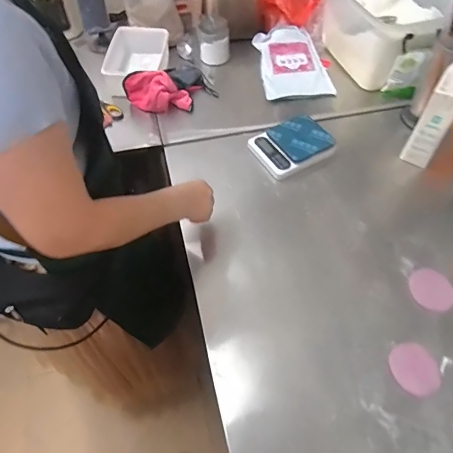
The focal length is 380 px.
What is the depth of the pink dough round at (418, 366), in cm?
62.8
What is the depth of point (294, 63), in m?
1.029
